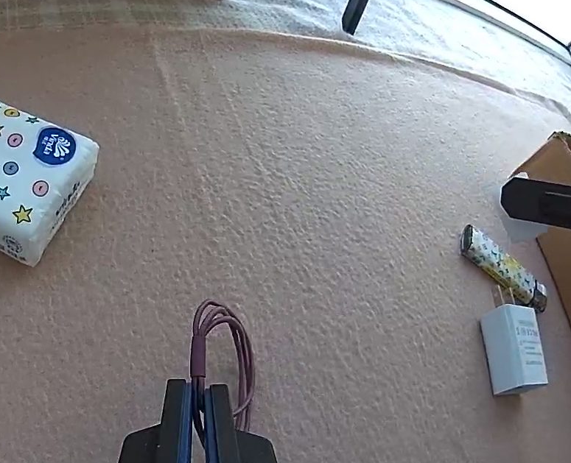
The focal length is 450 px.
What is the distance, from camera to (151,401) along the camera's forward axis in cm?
15.1

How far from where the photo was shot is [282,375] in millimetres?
179

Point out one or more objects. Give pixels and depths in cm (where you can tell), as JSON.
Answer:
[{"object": "coiled purple cable", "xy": [222, 344]}, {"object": "white charger block", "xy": [516, 352], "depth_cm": 22.1}, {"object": "patterned lighter", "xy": [504, 269], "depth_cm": 27.2}, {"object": "pink felt mat", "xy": [268, 157], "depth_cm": 24.1}]

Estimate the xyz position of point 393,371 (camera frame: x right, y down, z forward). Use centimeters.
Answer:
(5.3, 6.5, 20.5)

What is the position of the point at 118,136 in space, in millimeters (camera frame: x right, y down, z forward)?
(-79, -48, 207)

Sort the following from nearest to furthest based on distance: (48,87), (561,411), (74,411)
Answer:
(74,411)
(48,87)
(561,411)

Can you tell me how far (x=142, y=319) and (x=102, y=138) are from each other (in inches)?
3.69

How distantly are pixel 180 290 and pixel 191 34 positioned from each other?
181 mm

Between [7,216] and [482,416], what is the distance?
245 millimetres

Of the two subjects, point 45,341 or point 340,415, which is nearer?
point 45,341

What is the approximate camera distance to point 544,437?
0.23m

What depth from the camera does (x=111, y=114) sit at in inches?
8.36

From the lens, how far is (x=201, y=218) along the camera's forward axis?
0.20 metres

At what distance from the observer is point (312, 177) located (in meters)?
0.25

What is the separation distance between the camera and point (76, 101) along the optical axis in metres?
0.21

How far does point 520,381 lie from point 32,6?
0.37 m

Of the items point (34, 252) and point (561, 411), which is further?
point (561, 411)

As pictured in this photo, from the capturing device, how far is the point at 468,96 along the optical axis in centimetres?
41.1
